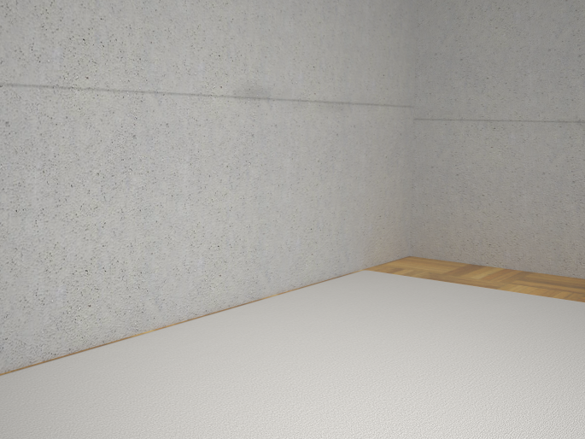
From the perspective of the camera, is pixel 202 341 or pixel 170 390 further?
pixel 202 341

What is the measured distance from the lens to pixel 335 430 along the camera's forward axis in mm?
2639

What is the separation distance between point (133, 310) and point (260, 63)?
1.58 metres

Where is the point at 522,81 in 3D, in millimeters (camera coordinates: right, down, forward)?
(1649, -990, 5307)

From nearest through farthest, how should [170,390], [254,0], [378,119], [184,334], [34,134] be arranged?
1. [170,390]
2. [34,134]
3. [184,334]
4. [254,0]
5. [378,119]

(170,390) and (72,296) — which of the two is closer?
(170,390)

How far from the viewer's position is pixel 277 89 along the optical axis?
4.49 metres

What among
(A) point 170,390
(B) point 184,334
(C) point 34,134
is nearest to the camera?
(A) point 170,390

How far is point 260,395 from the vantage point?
2972 mm

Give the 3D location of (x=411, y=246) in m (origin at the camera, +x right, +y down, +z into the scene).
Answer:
(0.95, 0.21, 5.99)

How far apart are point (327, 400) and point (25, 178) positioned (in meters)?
1.55

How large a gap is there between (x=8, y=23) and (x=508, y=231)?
147 inches

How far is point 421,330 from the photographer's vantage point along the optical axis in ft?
12.7

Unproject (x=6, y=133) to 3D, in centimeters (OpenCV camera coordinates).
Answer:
(-116, -35, 312)

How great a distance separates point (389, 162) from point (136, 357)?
2817 mm

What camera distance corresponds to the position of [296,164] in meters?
4.70

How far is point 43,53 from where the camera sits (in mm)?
3220

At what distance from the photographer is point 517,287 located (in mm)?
4903

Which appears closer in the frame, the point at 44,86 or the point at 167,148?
the point at 44,86

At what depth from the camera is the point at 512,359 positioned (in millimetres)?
3404

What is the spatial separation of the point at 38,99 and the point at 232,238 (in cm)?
143

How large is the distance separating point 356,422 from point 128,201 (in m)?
1.61

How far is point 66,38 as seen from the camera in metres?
3.30
